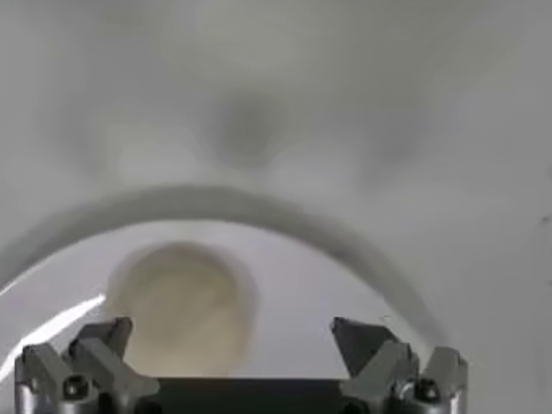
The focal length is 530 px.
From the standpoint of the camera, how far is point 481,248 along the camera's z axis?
34.8cm

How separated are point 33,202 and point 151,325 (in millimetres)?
104

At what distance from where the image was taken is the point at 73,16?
324 millimetres

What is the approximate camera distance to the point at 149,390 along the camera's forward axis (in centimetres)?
15.5

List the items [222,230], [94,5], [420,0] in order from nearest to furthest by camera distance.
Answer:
[222,230] → [94,5] → [420,0]

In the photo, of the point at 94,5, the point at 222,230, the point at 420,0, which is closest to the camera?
the point at 222,230

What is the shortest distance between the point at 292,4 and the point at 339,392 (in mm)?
262

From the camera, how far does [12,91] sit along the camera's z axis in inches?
12.28

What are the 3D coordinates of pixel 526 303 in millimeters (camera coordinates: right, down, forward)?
(154, 59, 349)

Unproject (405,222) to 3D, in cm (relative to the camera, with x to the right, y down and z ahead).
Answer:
(7.9, 0.9, 34.2)

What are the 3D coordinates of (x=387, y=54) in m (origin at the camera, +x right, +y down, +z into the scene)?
(0.071, -0.099, 0.353)

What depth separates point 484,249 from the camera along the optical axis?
34.9cm

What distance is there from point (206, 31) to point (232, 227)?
13.1 centimetres

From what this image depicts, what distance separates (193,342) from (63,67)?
0.188 meters

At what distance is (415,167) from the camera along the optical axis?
347mm

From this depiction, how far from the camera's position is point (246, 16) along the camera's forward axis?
1.119 ft

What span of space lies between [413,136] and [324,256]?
0.103 m

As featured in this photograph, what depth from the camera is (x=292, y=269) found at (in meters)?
0.307

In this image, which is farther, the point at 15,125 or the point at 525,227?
the point at 525,227

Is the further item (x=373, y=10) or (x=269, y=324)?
(x=373, y=10)

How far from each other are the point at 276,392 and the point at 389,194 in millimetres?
204

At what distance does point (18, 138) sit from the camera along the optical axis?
30.9cm

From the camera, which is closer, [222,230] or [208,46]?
[222,230]
